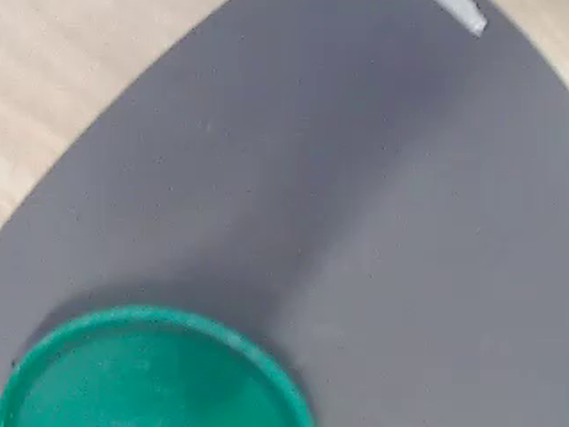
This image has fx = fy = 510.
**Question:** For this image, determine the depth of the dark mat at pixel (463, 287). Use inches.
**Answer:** 5.1 in

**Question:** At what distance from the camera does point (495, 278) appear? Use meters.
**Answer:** 0.131 m

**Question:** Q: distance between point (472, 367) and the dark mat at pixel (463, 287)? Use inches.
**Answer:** 0.9 in

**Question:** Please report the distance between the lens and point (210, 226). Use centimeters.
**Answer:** 12.5 cm

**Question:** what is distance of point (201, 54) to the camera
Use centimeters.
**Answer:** 13.3 cm

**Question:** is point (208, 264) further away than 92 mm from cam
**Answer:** Yep

